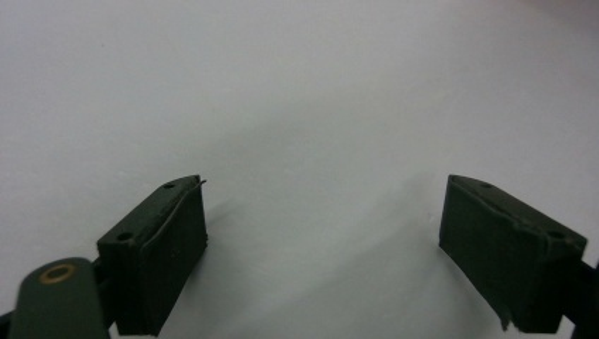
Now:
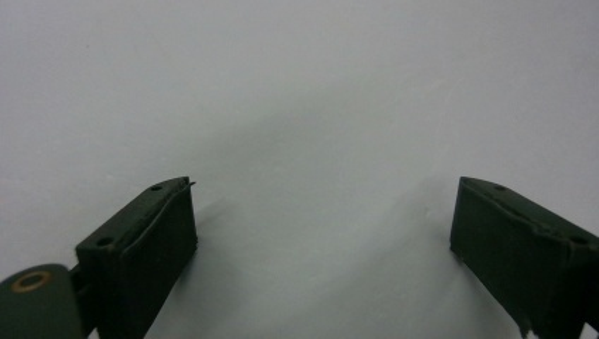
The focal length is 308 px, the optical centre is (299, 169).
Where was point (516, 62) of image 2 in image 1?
[517, 75]
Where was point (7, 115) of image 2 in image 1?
[22, 109]
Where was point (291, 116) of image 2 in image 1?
[300, 120]
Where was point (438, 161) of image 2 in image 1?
[441, 168]
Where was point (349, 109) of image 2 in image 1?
[356, 115]
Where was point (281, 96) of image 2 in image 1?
[291, 100]
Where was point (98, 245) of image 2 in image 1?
[118, 239]
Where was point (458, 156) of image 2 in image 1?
[460, 163]
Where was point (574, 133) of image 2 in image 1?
[571, 145]
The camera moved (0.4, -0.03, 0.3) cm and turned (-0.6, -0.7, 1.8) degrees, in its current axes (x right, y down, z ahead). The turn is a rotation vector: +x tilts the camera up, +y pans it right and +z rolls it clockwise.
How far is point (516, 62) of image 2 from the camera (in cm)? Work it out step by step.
In image 1: (517, 75)
Lens distortion: small
Without the rotation = (517, 75) rotated by (0.6, 0.7, -1.8) degrees = (520, 64)
Shift in x = 520 - 516 = 4 px, too small to triangulate
Depth by eye ≈ 14.8 cm
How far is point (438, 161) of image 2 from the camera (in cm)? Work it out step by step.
In image 1: (441, 168)
Lens distortion: small
Without the rotation = (441, 168) rotated by (0.6, 0.7, -1.8) degrees = (445, 160)
Shift in x = 445 - 438 = 7 px, too small to triangulate
Depth by eye ≈ 11.8 cm
